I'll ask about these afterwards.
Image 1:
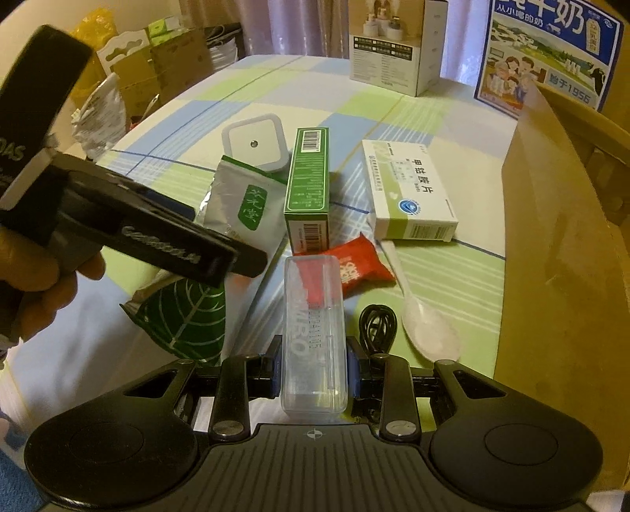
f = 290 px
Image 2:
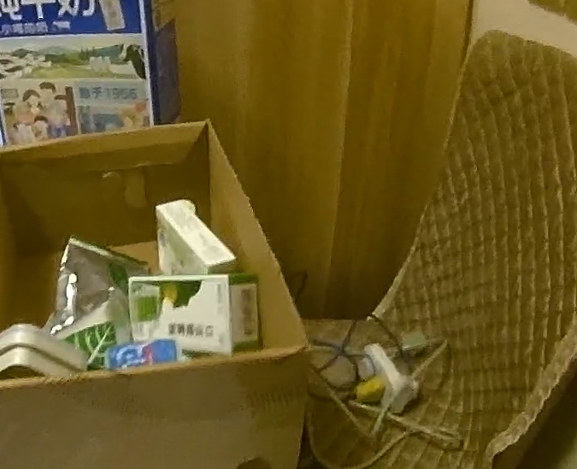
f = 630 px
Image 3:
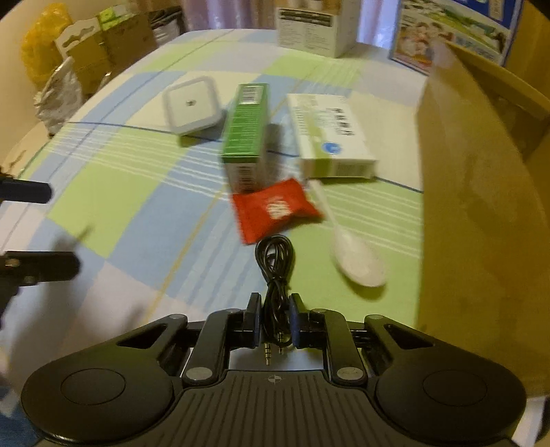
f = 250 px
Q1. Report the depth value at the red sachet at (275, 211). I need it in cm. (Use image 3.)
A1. 20.1 cm

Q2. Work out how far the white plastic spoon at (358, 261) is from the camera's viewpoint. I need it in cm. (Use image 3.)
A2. 18.3 cm

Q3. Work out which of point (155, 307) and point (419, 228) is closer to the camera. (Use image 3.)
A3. Point (155, 307)

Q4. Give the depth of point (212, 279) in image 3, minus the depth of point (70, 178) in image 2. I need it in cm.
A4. -41.4 cm

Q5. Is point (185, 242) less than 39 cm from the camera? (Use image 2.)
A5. No

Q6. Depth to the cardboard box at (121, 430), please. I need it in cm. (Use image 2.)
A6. 34.8 cm

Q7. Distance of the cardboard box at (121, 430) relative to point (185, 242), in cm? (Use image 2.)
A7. 21.8 cm

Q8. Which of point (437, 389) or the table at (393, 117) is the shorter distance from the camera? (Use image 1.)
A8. Point (437, 389)

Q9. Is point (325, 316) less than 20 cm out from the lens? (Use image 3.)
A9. Yes

